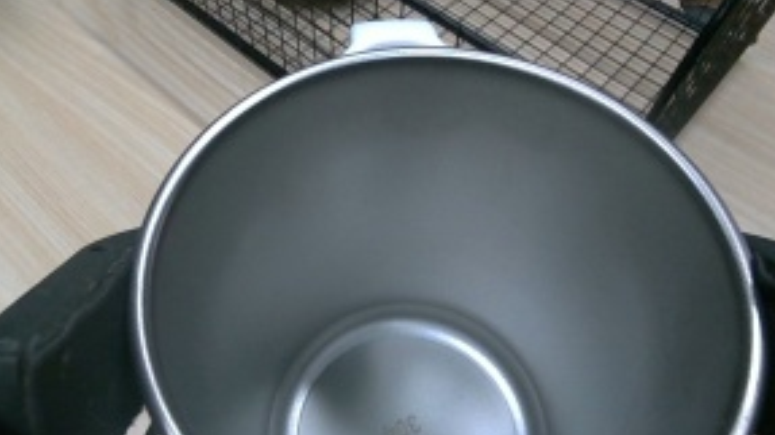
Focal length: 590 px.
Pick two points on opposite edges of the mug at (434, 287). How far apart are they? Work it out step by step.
Real span ≈ 8.1 cm
Edge pixels: (133, 287), (752, 287)
Apparent span = 752 - 133 = 619 px
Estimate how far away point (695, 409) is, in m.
0.080
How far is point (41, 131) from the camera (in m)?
0.307
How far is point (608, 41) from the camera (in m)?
0.351
